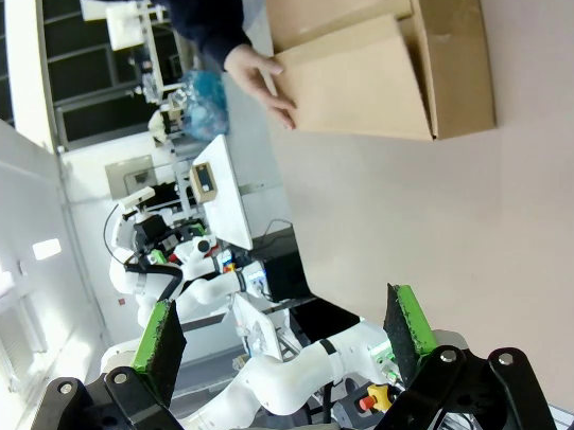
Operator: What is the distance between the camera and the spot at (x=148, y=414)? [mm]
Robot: 82 mm.
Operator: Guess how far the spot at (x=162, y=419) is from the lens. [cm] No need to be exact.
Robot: 8 cm.
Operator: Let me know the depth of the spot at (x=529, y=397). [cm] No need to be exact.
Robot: 8 cm.
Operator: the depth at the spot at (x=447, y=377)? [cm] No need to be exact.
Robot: 9 cm.
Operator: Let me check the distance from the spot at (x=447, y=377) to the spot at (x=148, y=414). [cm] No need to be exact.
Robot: 8 cm.
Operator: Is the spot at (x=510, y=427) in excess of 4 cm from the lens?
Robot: Yes.
